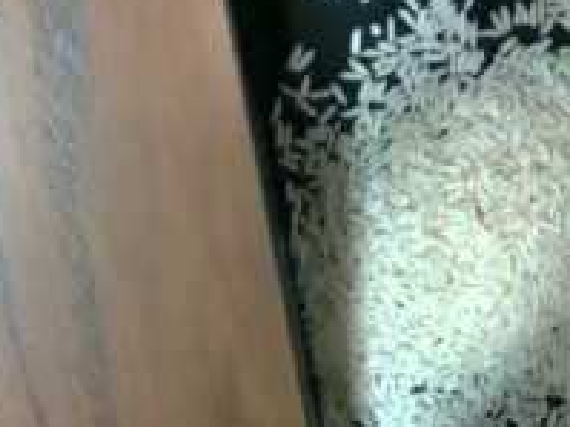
**Let me know the depth of the surface at (87, 422).
A) 0.252 m B) 0.164 m**
A

**What's the z-distance of the surface at (127, 153) from the camera?
A) 0.238 m B) 0.153 m**
A

**How far is it from the surface at (127, 153) over to the surface at (436, 411)?
A) 0.063 m B) 0.113 m**
B

**Check whether the distance from the camera to the surface at (30, 93) is below 0.4 m.
A) Yes B) No**
A

**What is the distance between the surface at (30, 93) and the surface at (21, 164), measured point to point?**
0.018 m

**The surface at (353, 10) — depth?
A) 0.118 m B) 0.236 m C) 0.029 m D) 0.059 m**
B

